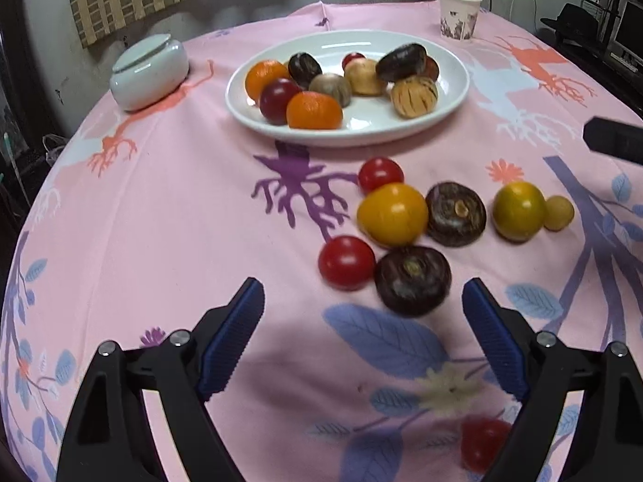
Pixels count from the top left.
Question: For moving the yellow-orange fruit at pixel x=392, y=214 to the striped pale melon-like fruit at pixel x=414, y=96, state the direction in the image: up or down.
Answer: up

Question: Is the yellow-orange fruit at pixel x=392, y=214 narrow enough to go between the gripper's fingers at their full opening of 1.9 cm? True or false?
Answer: false

